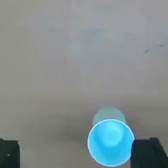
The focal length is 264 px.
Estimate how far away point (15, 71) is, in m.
0.60
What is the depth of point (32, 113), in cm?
59.7
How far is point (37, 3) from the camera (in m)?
0.59
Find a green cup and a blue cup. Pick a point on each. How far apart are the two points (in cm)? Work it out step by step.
Green cup: pixel (109, 113), depth ≈ 54.9 cm
Blue cup: pixel (111, 142), depth ≈ 52.1 cm
Offset in the image plane ≈ 5.1 cm
Depth offset = 54.9 - 52.1 = 2.8 cm
Total distance = √(offset in the image plane² + depth offset²) = √(5.1² + 2.8²) = 5.8 cm
